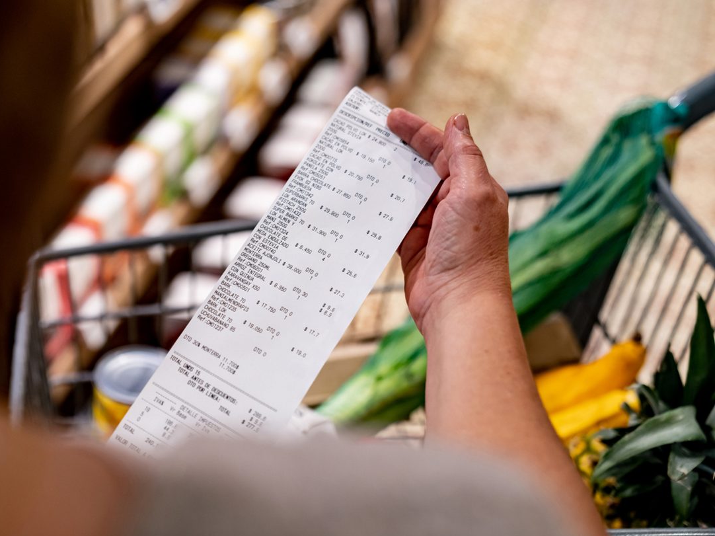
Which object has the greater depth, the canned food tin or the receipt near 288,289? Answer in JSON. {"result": "canned food tin"}
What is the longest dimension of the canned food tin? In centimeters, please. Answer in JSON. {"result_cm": 8.9}
